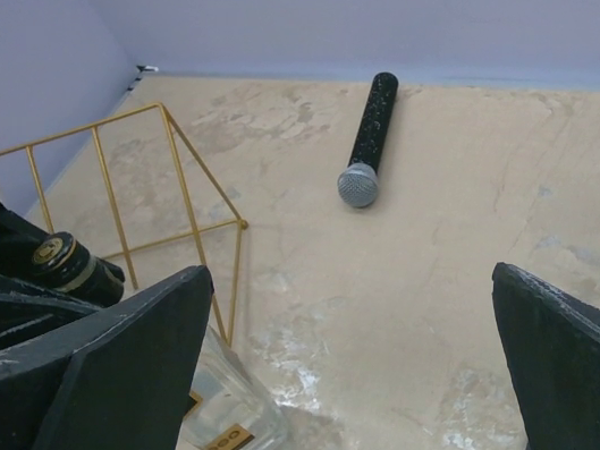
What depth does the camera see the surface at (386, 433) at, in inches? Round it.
Roughly 18 inches.
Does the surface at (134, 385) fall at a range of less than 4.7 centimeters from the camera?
No.
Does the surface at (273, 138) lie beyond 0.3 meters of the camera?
Yes.
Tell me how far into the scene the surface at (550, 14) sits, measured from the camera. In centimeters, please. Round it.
Roughly 59 centimeters from the viewpoint.
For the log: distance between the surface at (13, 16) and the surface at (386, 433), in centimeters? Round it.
~85 centimeters
